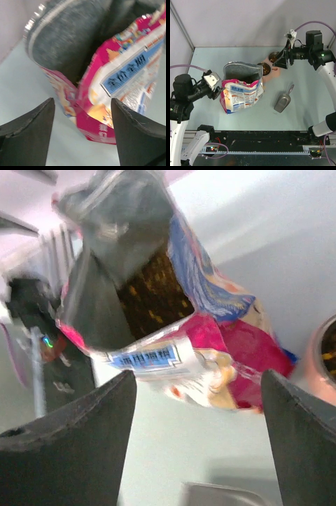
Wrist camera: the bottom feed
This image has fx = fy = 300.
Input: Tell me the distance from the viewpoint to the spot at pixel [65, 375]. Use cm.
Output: About 63 cm.
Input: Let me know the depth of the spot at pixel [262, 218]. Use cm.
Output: About 59 cm.
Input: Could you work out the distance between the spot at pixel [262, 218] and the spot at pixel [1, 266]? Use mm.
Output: About 701 mm.
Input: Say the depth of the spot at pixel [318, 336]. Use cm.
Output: About 41 cm.
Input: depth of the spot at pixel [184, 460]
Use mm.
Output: About 473 mm.
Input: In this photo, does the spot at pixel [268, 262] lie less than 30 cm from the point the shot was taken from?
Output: No.
